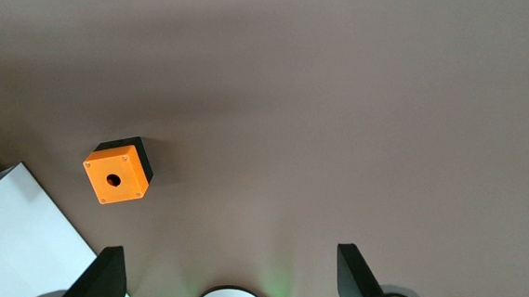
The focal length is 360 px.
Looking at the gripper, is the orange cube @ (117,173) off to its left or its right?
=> left
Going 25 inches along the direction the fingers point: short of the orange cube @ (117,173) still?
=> nope
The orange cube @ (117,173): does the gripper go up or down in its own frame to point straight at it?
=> down
